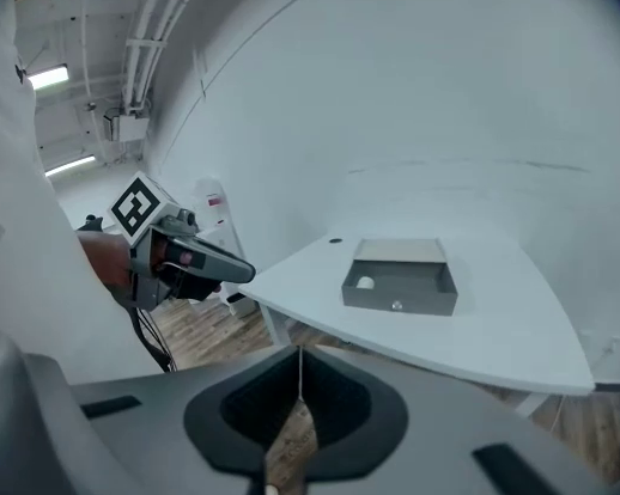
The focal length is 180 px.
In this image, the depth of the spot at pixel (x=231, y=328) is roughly 143cm.
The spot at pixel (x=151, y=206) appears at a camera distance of 14cm.
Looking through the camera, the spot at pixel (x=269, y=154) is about 103cm away.
